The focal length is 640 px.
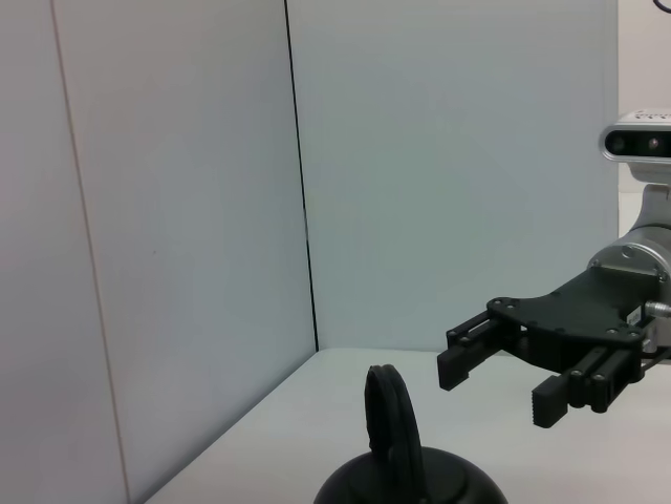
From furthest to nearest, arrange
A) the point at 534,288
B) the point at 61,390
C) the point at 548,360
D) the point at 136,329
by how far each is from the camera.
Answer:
the point at 534,288
the point at 136,329
the point at 61,390
the point at 548,360

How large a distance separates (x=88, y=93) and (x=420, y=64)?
0.417 metres

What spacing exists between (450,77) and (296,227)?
0.271m

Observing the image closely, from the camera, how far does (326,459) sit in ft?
2.010

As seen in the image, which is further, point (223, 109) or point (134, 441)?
point (223, 109)

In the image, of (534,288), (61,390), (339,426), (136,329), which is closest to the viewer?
(61,390)

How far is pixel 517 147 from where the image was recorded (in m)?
0.762

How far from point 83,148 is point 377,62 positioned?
417mm

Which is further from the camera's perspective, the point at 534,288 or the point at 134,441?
the point at 534,288

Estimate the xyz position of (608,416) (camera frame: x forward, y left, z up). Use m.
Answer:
(0.644, -0.280, -0.162)

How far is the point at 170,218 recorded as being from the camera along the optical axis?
600 millimetres

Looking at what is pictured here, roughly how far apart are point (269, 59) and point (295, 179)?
15.5 cm

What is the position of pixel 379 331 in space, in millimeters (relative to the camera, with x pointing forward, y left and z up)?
(886, -70, -107)

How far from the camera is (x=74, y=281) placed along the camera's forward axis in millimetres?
494

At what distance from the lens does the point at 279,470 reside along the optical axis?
1.963 ft

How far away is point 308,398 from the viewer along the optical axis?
2.489 feet

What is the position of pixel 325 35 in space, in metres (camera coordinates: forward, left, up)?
(0.810, 0.004, 0.277)

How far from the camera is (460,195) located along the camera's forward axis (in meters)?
0.798

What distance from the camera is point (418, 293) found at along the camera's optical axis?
852 mm

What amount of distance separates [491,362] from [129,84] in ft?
1.761

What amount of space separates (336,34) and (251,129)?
178 mm

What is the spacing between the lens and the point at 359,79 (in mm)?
806
